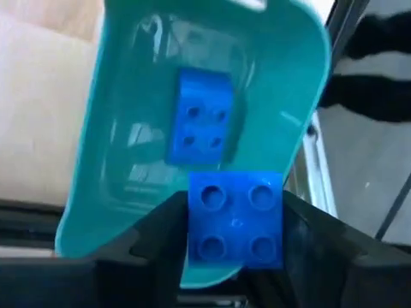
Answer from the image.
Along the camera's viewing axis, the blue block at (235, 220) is 0.090 m out.
